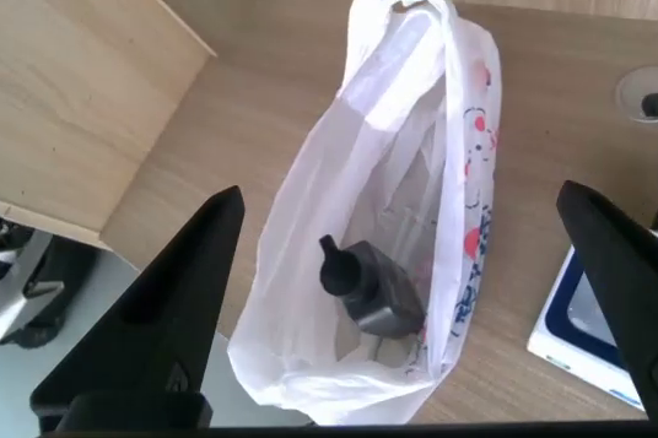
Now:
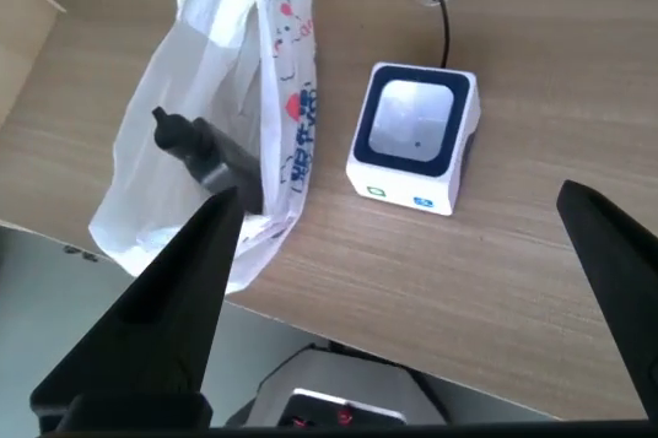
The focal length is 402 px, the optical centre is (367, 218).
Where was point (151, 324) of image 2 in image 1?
on the gripper
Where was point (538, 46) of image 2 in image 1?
out of view
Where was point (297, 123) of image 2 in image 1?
[473, 260]
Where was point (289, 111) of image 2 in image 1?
[468, 247]
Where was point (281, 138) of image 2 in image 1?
[459, 285]
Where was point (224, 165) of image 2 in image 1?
[388, 308]
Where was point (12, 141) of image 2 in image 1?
[149, 181]
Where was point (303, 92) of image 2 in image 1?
[482, 219]
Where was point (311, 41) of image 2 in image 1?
[494, 151]
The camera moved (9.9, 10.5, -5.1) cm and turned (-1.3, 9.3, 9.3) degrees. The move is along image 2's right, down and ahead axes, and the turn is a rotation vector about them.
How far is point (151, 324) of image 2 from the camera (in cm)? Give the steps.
In image 1: it moves with the camera, so can't triangulate
Depth ≈ 7.4 cm
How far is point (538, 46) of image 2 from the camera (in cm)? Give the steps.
In image 1: out of view, so can't triangulate
Depth ≈ 39.6 cm
